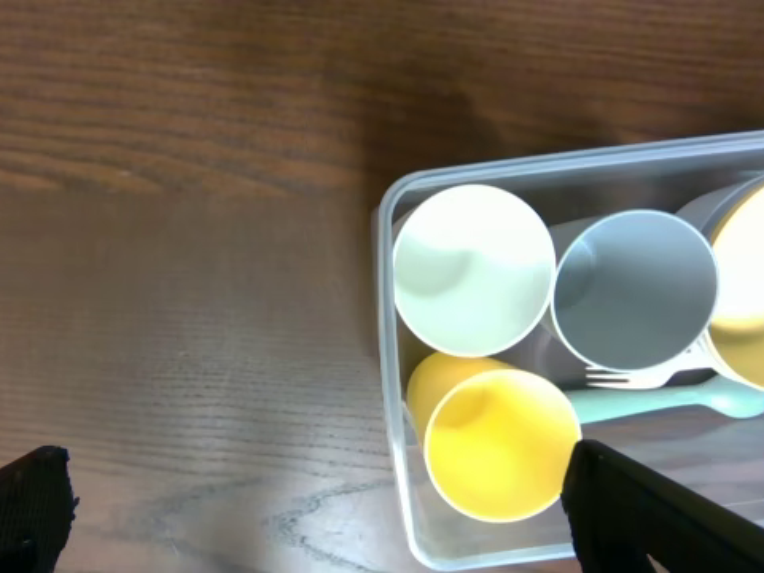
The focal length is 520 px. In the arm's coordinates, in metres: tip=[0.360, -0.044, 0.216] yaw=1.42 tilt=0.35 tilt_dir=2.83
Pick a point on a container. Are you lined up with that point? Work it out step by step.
Container: pixel (740, 460)
Going straight down, the gripper lands at: (286, 300)
Gap right in the picture ≈ 0.311 m
Gap up in the picture ≈ -0.111 m
Picture right, in the arm's axes = (cos(yaw), sin(yaw)) = (cos(1.42), sin(1.42)) = (0.150, 0.989)
Picture up, in the arm's axes = (-sin(yaw), cos(yaw)) = (-0.989, 0.150)
Move = gap right × picture right + gap up × picture up = 0.311 × (0.150, 0.989) + (-0.111) × (-0.989, 0.150) = (0.156, 0.291) m
New position = tip + move = (0.360, -0.044) + (0.156, 0.291) = (0.516, 0.247) m
Length of the move = √(0.156² + 0.291²) = 0.330 m
Lined up (within 0.02 m)? 0.330 ≥ 0.02, so no
